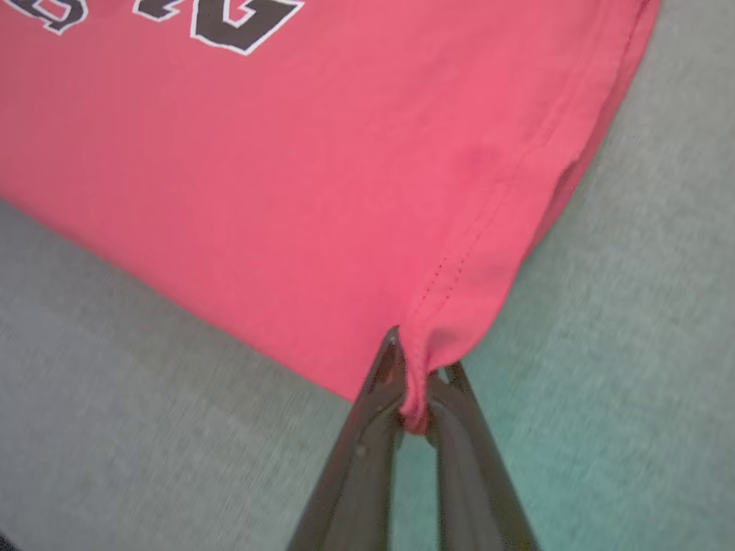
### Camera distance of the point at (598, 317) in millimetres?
124

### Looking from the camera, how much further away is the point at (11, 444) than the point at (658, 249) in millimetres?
41

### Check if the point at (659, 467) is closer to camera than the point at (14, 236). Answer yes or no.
Yes

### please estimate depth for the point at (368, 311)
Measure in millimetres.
137

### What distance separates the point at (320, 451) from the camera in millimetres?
132

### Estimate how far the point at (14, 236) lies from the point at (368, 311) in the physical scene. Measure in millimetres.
179

